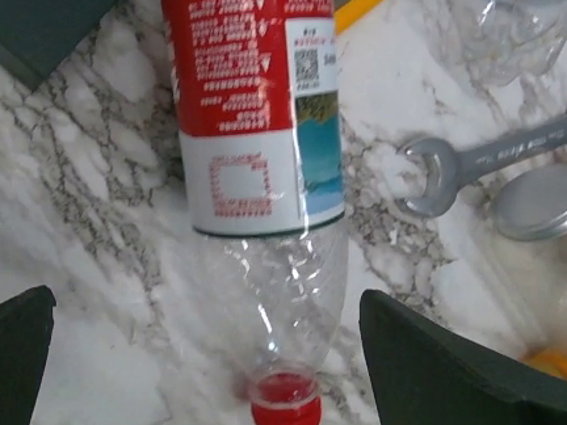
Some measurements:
As viewed by the camera, the gripper fingers sit, relative to the blue-capped bottle seen at 517,5, on the left.
The red cap seen at 281,423, compared to the blue-capped bottle seen at 517,5, appears on the left side in the image.
Taking the wrench seen at 453,169 as reference, the red cap seen at 281,423 appears on the left side in the photo.
In this shot, the vertical image direction of the blue-capped bottle seen at 517,5 with respect to the wrench seen at 453,169 is up.
